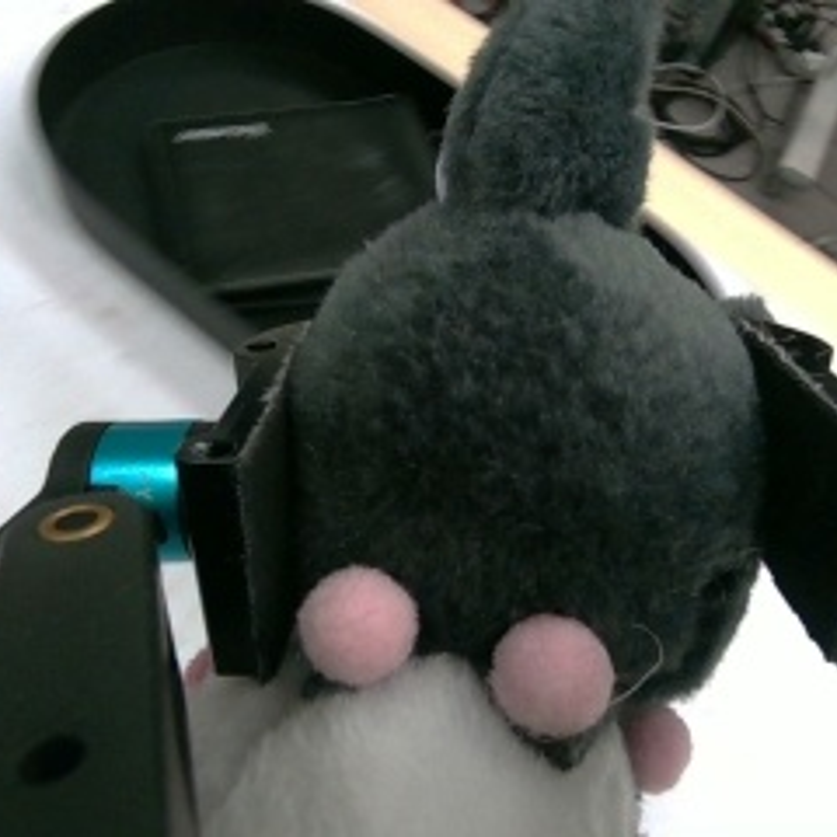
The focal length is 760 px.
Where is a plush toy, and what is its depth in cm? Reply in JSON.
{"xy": [521, 388], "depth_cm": 7.9}
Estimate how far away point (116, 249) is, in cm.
26.6
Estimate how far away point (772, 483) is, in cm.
9.4
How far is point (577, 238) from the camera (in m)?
0.083
